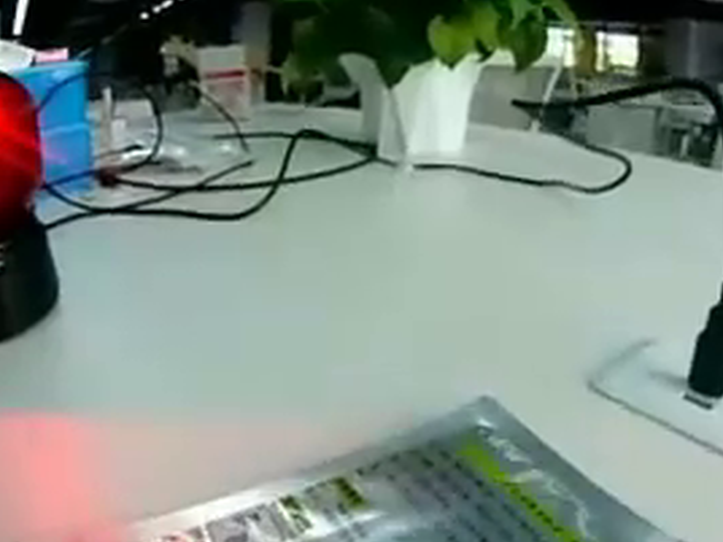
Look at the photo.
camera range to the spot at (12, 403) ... 20.2 cm
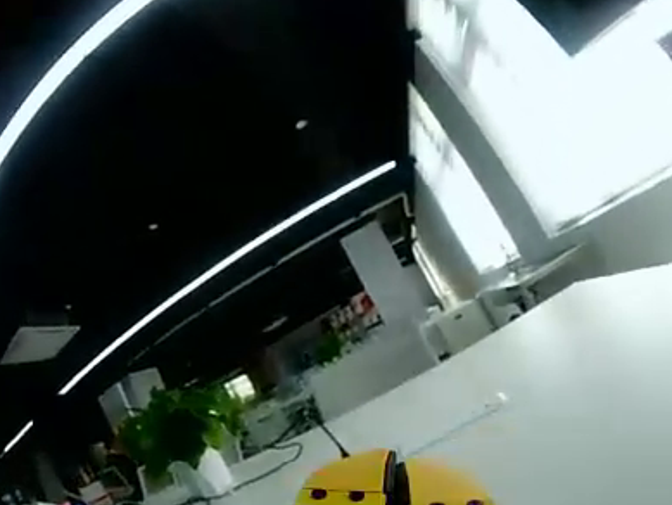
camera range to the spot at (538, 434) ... 30.5 cm
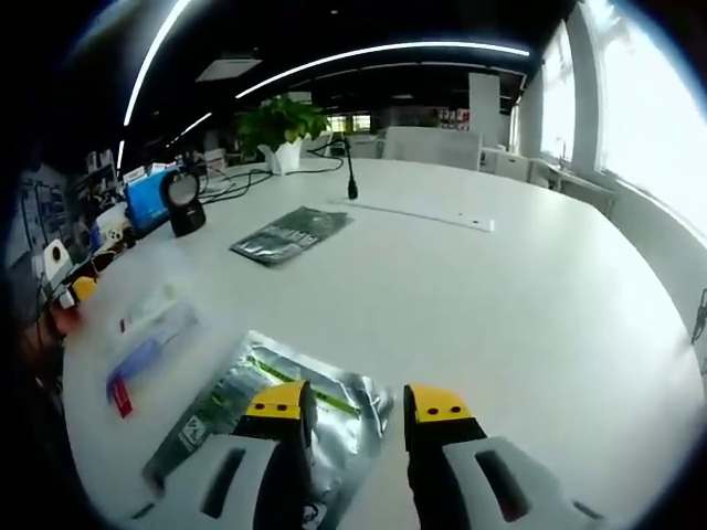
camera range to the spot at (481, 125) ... 378.4 cm
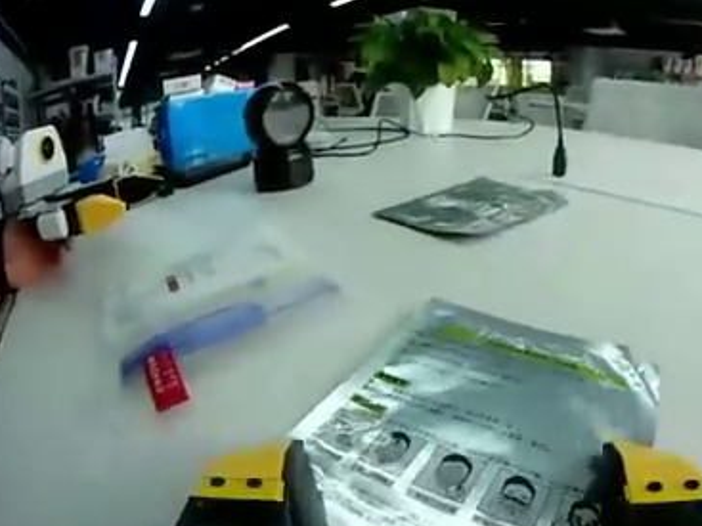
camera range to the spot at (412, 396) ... 14.6 cm
